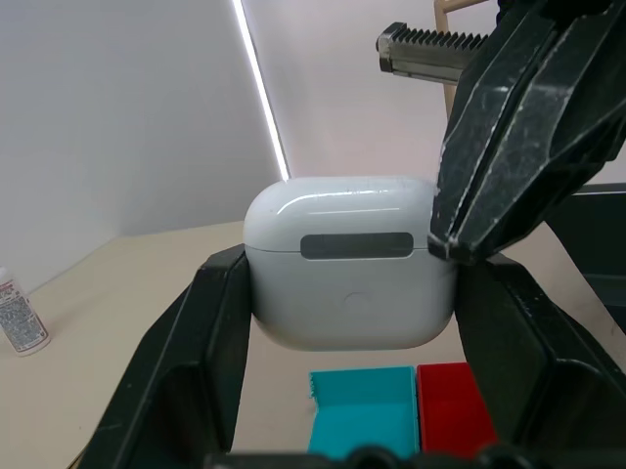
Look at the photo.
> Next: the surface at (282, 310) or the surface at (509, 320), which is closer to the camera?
the surface at (509, 320)
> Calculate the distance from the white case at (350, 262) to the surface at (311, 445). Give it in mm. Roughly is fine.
~196 millimetres
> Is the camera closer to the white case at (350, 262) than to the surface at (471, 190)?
no
